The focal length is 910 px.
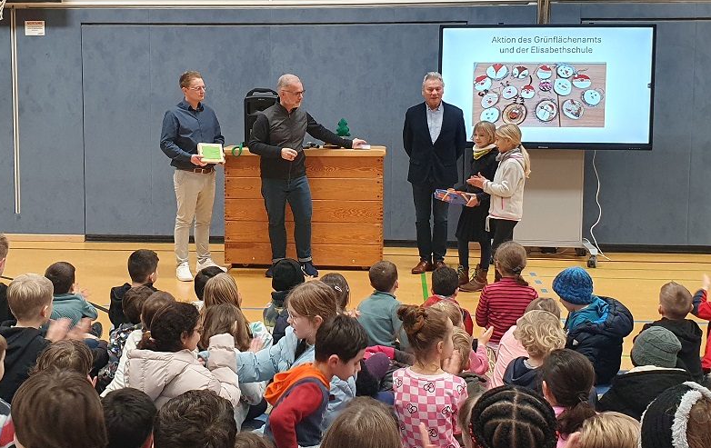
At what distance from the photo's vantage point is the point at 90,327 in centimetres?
456

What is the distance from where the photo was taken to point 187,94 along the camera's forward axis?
7.38 meters

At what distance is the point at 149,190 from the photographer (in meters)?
9.43

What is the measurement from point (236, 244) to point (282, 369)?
14.9 feet

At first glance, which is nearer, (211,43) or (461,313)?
(461,313)

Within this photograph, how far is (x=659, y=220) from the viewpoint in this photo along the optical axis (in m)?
9.08

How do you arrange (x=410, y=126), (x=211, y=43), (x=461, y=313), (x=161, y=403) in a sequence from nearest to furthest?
(x=161, y=403)
(x=461, y=313)
(x=410, y=126)
(x=211, y=43)

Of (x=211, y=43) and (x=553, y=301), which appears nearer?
(x=553, y=301)

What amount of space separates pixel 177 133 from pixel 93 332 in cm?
303

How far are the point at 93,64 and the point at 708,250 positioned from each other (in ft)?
21.2

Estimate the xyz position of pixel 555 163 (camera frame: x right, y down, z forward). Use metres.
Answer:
(1.91, -0.58, 8.72)

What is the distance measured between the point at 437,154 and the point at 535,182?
1517 mm

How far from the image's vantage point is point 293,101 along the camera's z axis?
7.40m

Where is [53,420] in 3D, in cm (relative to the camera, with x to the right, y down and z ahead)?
(-68, 44, 205)

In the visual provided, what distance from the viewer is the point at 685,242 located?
9.07m

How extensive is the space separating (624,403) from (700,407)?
51.3 inches

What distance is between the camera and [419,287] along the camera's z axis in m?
7.16

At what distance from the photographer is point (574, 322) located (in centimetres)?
439

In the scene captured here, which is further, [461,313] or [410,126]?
[410,126]

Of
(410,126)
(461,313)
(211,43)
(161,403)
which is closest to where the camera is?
(161,403)

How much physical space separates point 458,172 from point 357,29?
174 centimetres

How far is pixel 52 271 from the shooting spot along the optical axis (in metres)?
4.49

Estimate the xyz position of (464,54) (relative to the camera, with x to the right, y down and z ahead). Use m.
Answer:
(1.01, -1.57, 8.47)
